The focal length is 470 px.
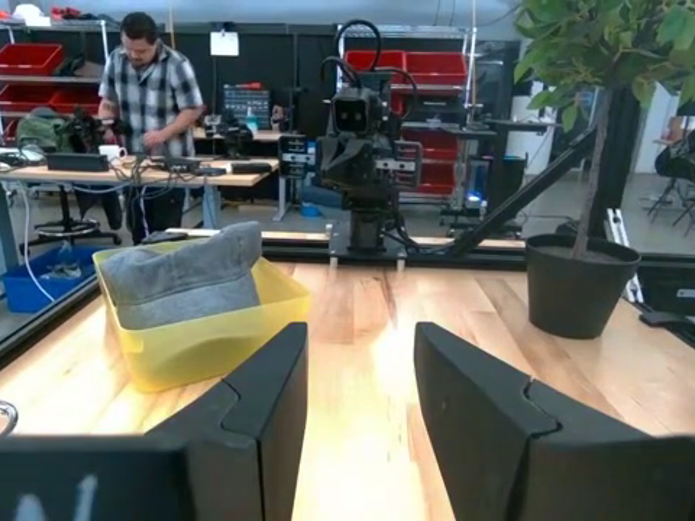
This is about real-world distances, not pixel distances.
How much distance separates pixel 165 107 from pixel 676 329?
2.359 meters

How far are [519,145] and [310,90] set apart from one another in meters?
2.043

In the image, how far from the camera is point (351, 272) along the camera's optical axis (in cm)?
74.2

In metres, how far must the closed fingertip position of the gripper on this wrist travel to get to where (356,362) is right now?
0.385

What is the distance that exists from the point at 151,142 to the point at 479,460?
255.4 centimetres

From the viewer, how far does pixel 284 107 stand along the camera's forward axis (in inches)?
185.07

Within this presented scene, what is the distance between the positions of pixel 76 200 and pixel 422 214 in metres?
3.098

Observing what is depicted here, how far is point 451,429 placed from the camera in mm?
84

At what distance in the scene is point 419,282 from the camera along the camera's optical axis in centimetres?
71.2

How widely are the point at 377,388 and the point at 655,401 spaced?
256 mm

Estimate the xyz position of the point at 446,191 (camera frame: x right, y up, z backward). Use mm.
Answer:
(962, 672, -4658)

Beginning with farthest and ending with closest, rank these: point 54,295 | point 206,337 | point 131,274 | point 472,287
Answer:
1. point 54,295
2. point 472,287
3. point 131,274
4. point 206,337

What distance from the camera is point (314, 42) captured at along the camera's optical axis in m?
4.571

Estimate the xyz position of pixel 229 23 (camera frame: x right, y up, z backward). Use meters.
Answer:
(-1.166, 2.331, -4.554)

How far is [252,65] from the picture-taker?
4.627m

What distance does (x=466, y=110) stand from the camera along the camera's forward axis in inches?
171.98

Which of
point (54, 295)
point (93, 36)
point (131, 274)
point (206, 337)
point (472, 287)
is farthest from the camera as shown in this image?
point (93, 36)

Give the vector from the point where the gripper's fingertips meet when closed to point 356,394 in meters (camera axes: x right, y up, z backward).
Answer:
(0.004, -0.103, -0.322)

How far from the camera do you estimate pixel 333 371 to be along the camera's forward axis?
0.465 metres

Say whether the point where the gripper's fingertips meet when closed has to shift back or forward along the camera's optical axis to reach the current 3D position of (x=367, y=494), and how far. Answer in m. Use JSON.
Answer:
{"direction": "forward", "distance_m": 0.210}

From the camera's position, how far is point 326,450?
0.358m

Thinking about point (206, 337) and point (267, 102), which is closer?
point (206, 337)

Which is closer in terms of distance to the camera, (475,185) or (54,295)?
(54,295)

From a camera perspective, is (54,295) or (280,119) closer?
(54,295)

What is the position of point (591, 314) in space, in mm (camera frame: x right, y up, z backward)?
(273, -61, -540)

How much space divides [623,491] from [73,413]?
0.437 meters

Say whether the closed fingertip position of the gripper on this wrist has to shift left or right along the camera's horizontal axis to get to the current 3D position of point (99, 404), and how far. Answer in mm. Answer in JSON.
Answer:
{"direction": "left", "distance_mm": 220}
